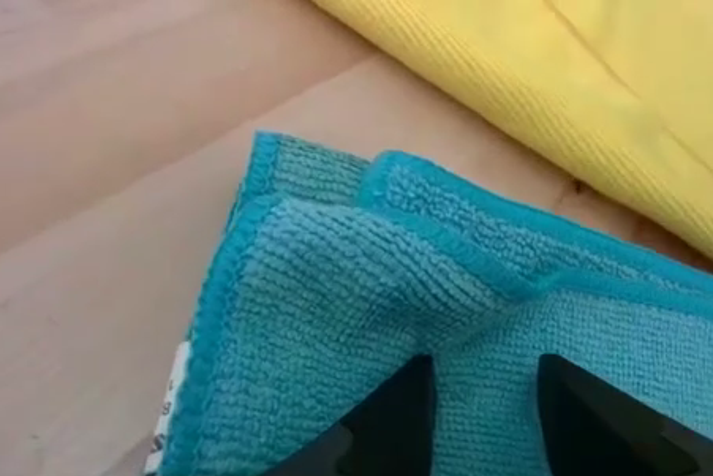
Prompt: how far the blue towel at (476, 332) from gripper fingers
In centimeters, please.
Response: It's 1.0 centimeters.

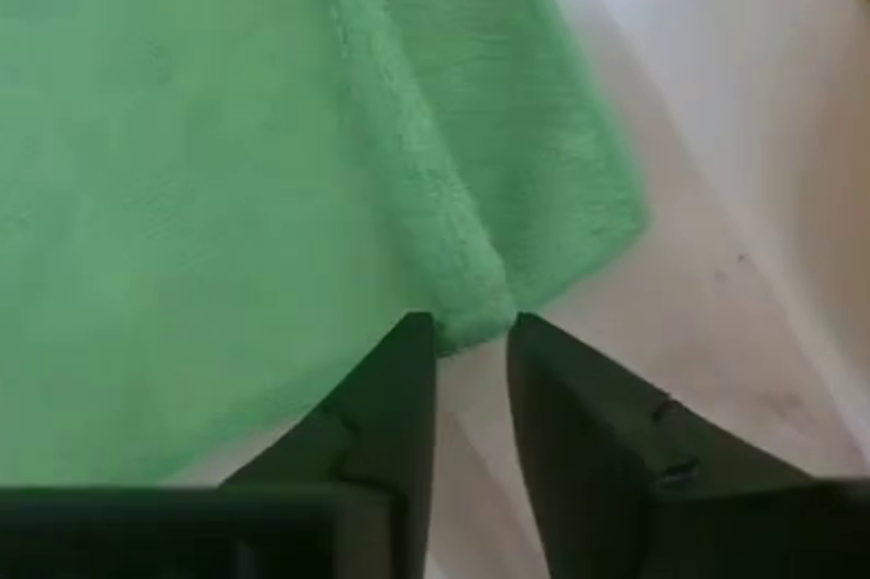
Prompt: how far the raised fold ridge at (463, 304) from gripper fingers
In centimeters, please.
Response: It's 3.2 centimeters.

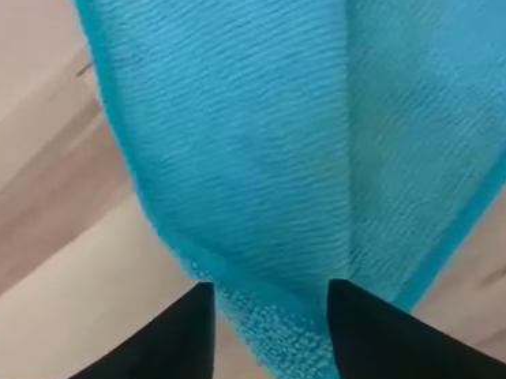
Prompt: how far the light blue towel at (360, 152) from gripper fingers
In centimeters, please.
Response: It's 4.7 centimeters.

